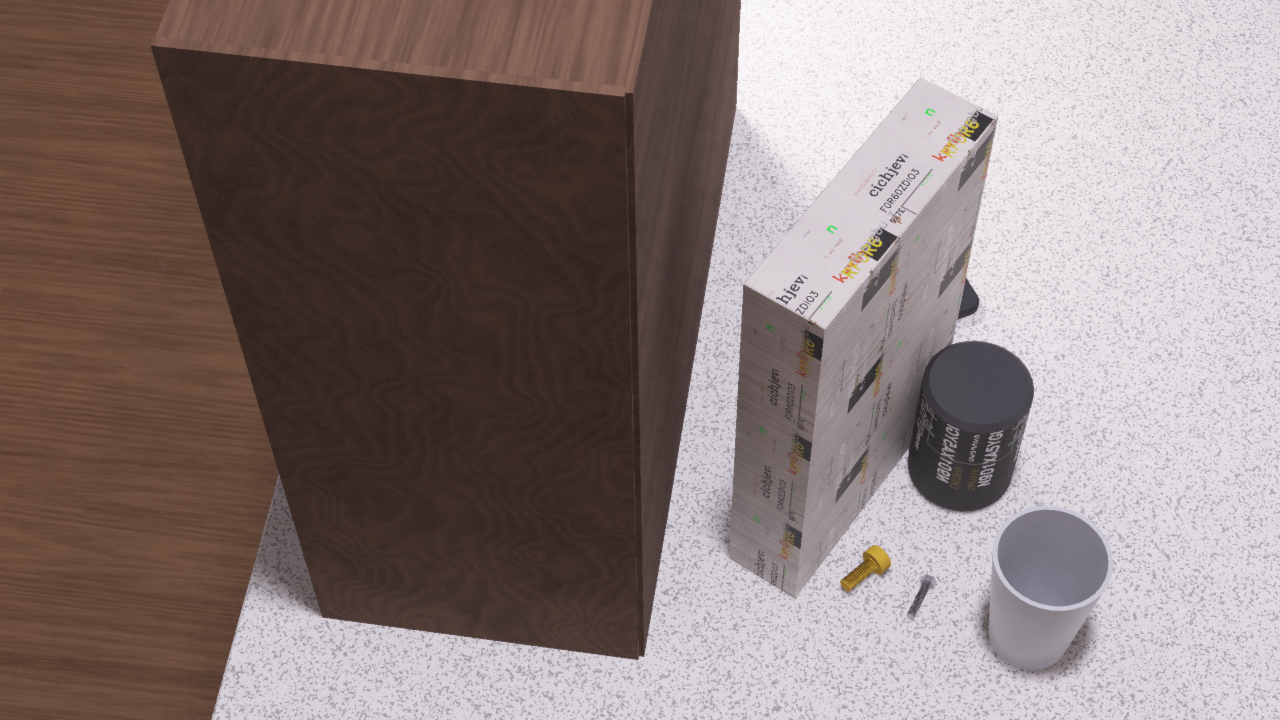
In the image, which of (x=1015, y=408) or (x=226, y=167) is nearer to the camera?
(x=226, y=167)

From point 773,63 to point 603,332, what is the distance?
2.185ft

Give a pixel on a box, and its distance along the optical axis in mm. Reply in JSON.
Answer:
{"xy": [852, 331], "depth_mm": 1177}

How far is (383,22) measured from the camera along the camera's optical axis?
36.62 inches

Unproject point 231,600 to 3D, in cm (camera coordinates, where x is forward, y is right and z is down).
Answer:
(212.7, -42.6, 25.1)

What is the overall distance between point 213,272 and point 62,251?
0.184 metres

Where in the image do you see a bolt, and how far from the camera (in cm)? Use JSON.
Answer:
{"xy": [921, 594], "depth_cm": 138.1}

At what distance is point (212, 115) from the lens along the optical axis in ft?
3.141

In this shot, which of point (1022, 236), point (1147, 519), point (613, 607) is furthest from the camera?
point (1022, 236)

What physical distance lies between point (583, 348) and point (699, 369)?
433mm

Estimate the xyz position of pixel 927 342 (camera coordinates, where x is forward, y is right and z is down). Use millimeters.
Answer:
(1345, 190, -12)

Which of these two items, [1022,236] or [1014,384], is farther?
[1022,236]

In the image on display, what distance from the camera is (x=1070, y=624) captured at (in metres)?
1.288

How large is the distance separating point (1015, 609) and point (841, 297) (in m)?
0.271

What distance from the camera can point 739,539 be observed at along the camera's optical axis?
1375 mm

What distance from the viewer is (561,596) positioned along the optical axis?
130.5cm

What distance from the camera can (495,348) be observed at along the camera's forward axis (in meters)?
1.082

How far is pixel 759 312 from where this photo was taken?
1.156 meters

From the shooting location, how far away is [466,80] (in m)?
0.910
